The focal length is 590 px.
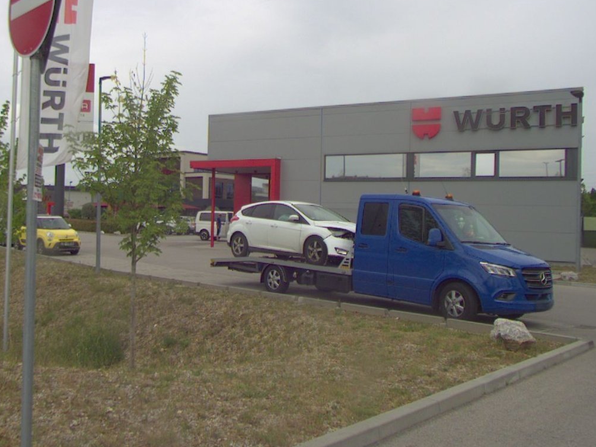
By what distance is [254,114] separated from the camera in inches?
1161

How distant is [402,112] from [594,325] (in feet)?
54.7

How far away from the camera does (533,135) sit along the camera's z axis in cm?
2517

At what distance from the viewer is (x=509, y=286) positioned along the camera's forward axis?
10553 millimetres

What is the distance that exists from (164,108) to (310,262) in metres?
5.53

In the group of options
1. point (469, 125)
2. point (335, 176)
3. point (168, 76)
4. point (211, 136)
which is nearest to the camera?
point (168, 76)

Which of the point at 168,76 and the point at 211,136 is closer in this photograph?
the point at 168,76

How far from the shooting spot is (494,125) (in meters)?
25.6

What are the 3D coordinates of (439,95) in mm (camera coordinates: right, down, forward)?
(5848, -5271, 26347)

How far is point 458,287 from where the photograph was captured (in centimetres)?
1099

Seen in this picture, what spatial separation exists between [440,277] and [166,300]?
239 inches

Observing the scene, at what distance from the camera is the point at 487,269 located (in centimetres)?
1069

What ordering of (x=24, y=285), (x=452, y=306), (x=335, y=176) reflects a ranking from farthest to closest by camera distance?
(x=335, y=176), (x=24, y=285), (x=452, y=306)

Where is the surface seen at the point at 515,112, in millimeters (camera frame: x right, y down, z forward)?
(8447, -4273, 25297)

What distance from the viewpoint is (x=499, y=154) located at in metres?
25.7

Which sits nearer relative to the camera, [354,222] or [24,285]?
[354,222]

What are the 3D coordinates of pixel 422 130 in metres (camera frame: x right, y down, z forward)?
(5.20, -3.88, 26.51)

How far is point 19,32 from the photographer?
10.3 ft

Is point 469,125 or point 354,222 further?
point 469,125

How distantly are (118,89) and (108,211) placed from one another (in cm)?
219

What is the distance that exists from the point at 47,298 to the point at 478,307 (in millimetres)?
11483

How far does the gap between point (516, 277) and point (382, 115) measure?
17.6 meters

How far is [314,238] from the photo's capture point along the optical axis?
44.1 ft
